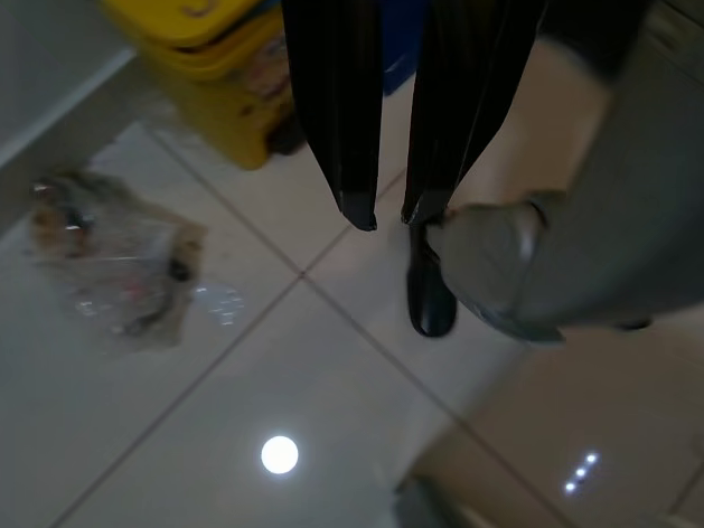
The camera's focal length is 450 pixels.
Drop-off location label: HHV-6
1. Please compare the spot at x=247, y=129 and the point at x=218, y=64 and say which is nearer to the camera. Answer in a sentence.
The point at x=218, y=64 is in front.
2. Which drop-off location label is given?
The drop-off location label is HHV-6.
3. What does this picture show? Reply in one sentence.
A dark two-fingered gripper points down at a shiny tiled floor, with a clear plastic bag of items on the left, a yellow plastic object at the top and a person's leg and shoe on the right.
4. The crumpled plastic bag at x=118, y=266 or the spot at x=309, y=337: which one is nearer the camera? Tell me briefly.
the crumpled plastic bag at x=118, y=266
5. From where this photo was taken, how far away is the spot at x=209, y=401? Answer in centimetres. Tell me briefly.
59.5 cm from the camera.
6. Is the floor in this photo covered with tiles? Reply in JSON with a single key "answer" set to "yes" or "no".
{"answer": "yes"}
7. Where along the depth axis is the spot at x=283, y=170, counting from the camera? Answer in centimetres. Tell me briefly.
67.0 cm or so.
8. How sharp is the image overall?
Somewhat blurry
